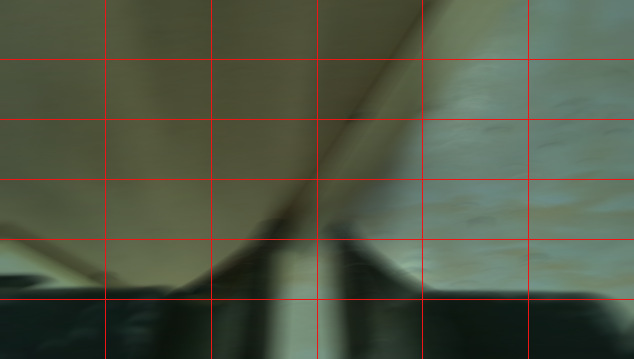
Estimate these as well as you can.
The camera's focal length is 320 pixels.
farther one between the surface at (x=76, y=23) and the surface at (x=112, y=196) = The surface at (x=112, y=196)
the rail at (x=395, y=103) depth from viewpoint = 10.9 cm
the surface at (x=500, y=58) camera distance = 10.2 cm
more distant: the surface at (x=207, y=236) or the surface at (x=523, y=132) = The surface at (x=207, y=236)
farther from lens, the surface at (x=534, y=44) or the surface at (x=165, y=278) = The surface at (x=165, y=278)
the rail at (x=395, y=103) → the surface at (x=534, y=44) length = 4.5 cm
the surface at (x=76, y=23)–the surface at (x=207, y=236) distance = 10.7 cm
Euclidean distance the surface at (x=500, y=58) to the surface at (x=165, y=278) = 20.4 cm
